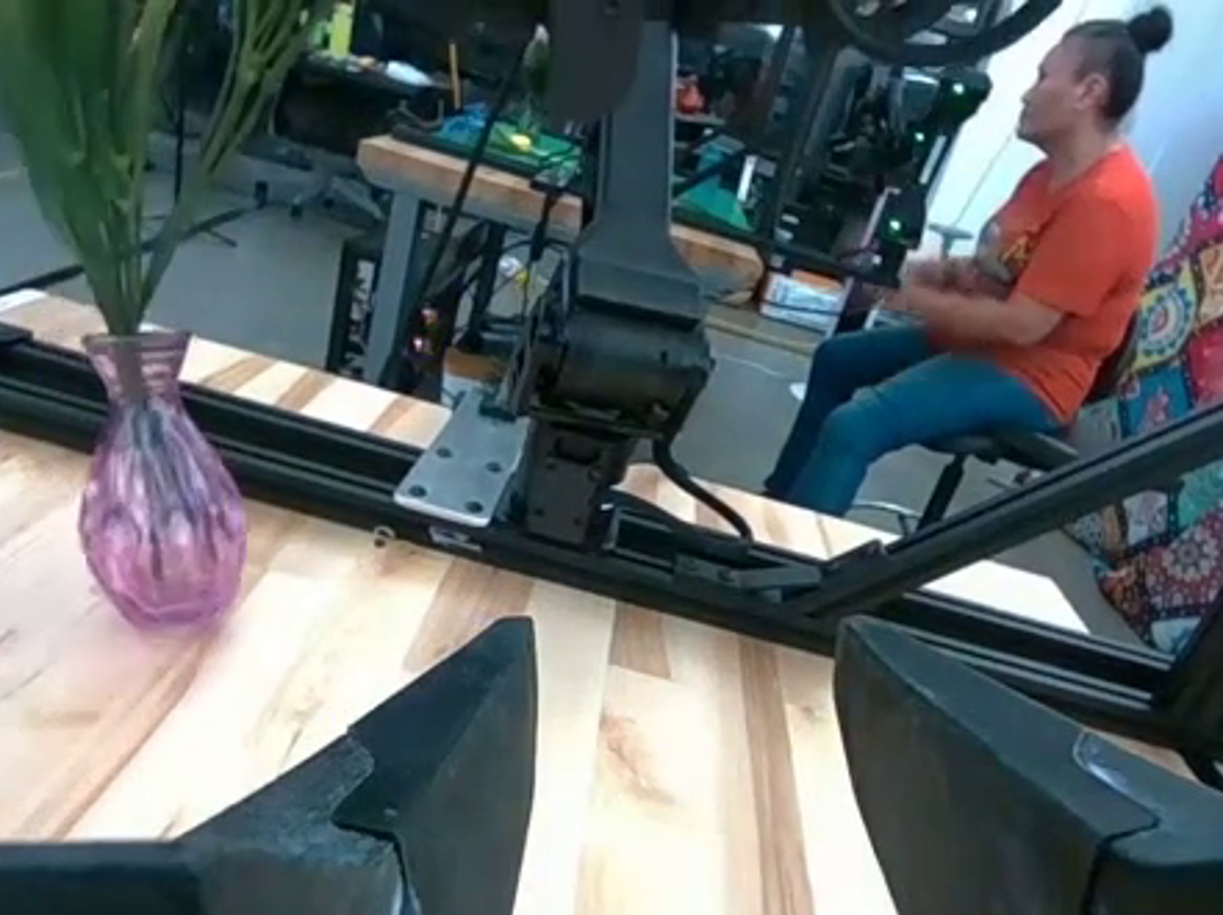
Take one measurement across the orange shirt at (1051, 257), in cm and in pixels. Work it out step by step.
Real size ≈ 32.9 cm
Opposite edges: (994, 222), (1135, 309)
Size in pixels = √((1135 - 994)² + (309 - 222)²) = 166 px
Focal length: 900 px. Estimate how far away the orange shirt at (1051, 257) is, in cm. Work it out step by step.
Distance = focal length × real size / size in pixels = 900 × 32.9 / 166 = 178.4 cm
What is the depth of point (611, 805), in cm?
33.7
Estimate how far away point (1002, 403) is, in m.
1.832
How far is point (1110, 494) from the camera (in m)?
0.427
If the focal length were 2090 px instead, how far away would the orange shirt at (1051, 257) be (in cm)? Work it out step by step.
Distance = focal length × real size / size in pixels = 2090 × 32.9 / 166 = 414.2 cm
